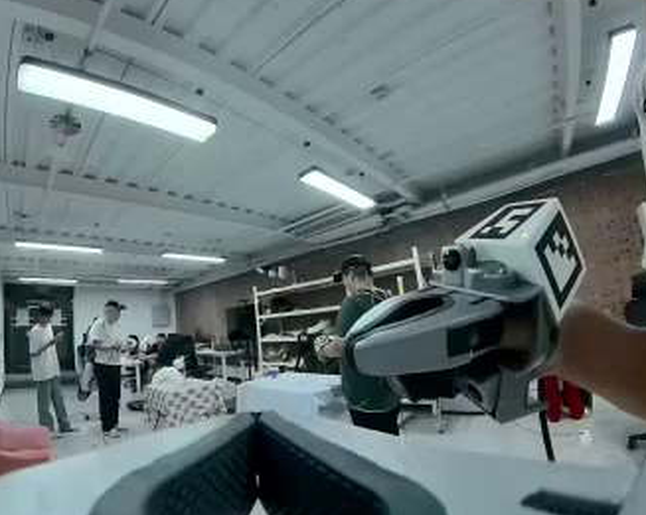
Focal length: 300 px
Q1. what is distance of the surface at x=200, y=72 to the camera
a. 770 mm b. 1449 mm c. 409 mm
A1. b

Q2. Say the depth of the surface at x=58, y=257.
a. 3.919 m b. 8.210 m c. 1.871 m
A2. a

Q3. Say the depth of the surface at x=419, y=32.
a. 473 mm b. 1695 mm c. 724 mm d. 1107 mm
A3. b

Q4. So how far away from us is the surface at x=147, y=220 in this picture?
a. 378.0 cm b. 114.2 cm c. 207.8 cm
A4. a

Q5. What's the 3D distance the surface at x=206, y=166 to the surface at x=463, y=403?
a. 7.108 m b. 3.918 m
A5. b

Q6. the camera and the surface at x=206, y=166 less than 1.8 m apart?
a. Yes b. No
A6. b

